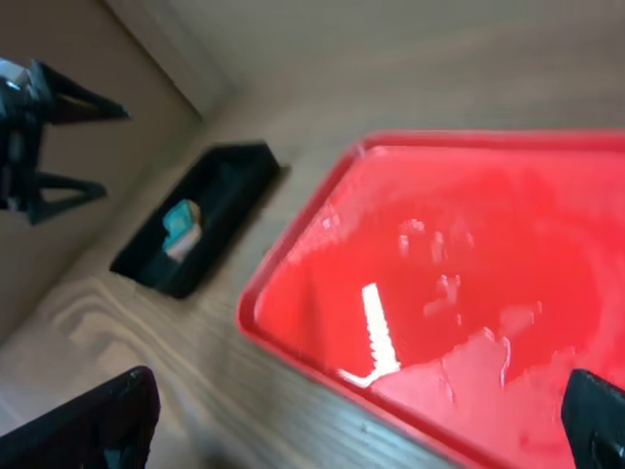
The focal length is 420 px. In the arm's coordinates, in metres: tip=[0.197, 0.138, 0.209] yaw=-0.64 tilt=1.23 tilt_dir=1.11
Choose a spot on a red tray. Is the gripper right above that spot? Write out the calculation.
Red tray: pixel (492, 259)
Spot straight below the gripper: below the picture
Error right in the picture ≈ 0.015 m
Error up in the picture ≈ 0.194 m
Picture right, in the arm's axes = (cos(yaw), sin(yaw)) = (cos(-0.64), sin(-0.64)) = (0.802, -0.597)
Picture up, in the arm's axes = (-sin(yaw), cos(yaw)) = (0.597, 0.802)
Move = error right · picture right + error up · picture up = 0.015 · (0.802, -0.597) + 0.194 · (0.597, 0.802) = (0.128, 0.147) m
New position = tip + move = (0.197, 0.138) + (0.128, 0.147) = (0.325, 0.285) m
Distance to move = √(0.128² + 0.147²) = 0.195 m
Lined up (within 0.02 m)? 0.195 ≥ 0.02, so no
